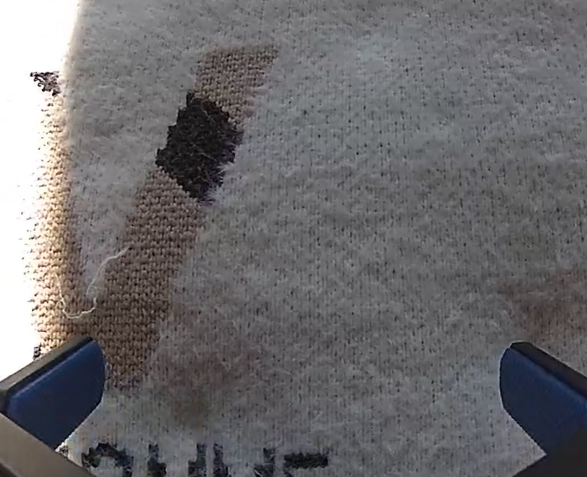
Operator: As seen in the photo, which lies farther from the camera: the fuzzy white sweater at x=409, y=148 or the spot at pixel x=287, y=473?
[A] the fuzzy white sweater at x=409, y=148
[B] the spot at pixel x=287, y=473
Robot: A
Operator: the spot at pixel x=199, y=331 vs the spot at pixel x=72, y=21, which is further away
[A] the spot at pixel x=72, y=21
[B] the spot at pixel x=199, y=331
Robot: A
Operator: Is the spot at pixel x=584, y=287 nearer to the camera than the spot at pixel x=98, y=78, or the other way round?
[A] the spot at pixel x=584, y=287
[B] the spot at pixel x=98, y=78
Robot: A
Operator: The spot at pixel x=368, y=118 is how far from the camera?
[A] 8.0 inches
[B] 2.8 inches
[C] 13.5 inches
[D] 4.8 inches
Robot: A
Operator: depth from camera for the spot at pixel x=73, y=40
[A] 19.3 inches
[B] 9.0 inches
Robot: B
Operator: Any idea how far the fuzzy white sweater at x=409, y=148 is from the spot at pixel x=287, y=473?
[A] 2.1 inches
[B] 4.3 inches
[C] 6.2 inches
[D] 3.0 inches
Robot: B
